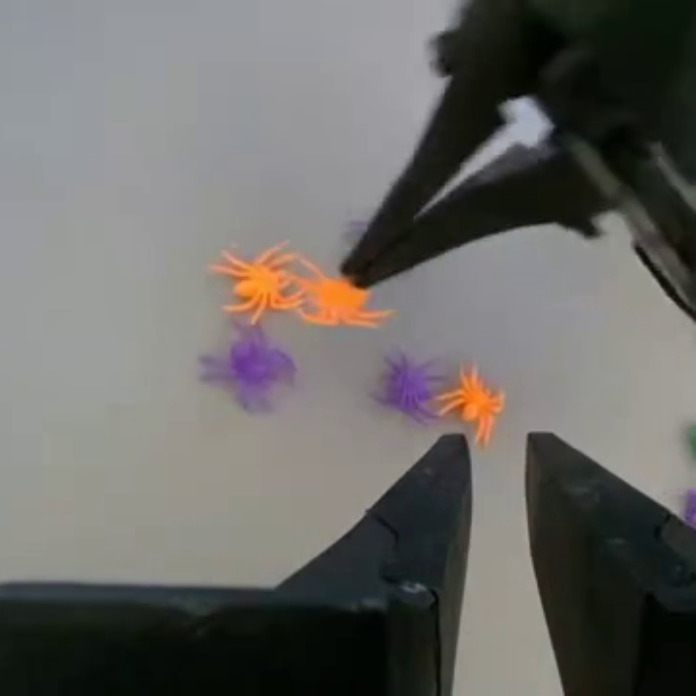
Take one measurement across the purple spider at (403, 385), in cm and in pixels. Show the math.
True span: about 2.2 cm
Edge pixels: (383, 379), (433, 394)
Span in the image = sqrt((433 - 383)^2 + (394 - 379)^2) = 52 px
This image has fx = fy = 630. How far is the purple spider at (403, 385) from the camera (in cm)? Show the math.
Distance from the camera = focal length * true span / span in the image = 630 * 2.2 / 52 = 26.7 cm
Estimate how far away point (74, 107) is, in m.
0.23
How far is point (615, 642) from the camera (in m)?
0.07
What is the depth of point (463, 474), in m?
0.09
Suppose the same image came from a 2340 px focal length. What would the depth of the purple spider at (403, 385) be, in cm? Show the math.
Distance from the camera = focal length * true span / span in the image = 2340 * 2.2 / 52 = 99.0 cm
